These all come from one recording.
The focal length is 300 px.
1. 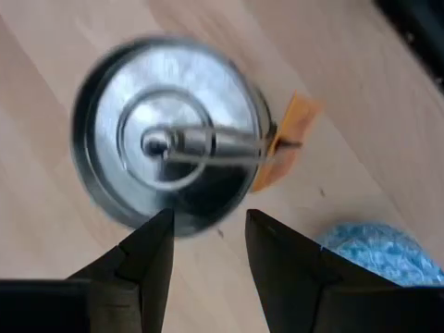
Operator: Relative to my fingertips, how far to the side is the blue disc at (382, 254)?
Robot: 85 mm right.
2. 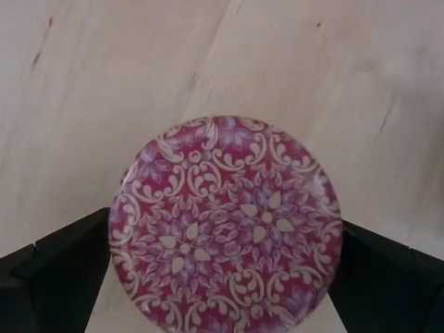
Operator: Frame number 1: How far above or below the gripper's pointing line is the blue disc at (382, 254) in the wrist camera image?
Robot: Target offset 30 mm down.
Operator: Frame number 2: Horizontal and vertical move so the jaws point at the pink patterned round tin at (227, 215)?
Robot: Approximately 2 mm right and 18 mm up.
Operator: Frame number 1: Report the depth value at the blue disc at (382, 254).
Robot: Roughly 140 mm from the viewpoint.
